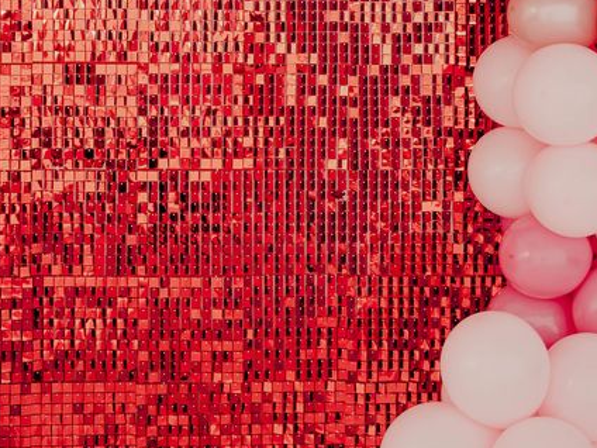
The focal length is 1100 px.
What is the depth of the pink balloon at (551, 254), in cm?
269.7
